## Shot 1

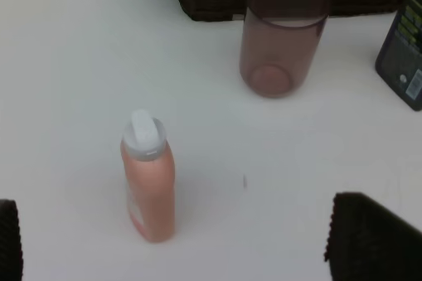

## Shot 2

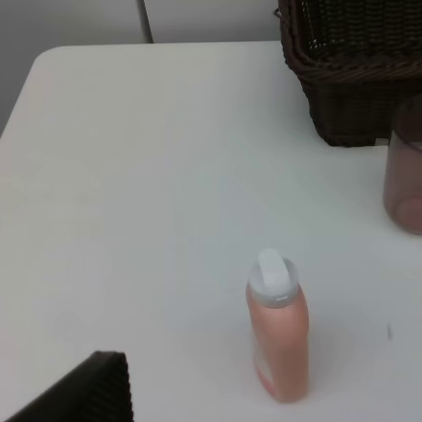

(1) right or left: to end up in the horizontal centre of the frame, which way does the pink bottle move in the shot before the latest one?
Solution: Right.
